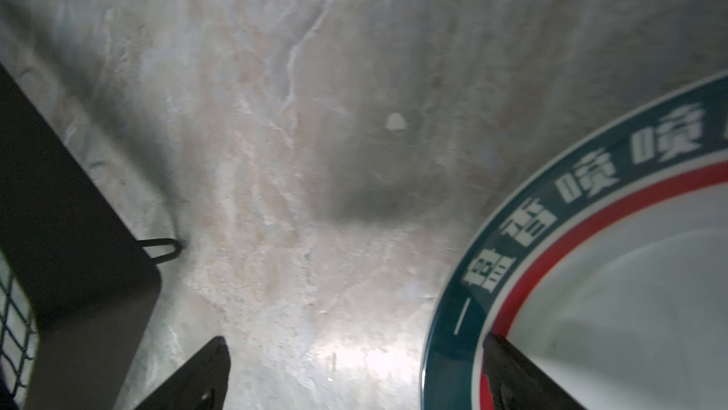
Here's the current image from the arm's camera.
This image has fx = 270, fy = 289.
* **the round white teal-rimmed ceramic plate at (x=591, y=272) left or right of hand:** Right.
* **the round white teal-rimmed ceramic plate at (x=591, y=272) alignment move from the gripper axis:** Right 3.0 inches / up 1.1 inches.
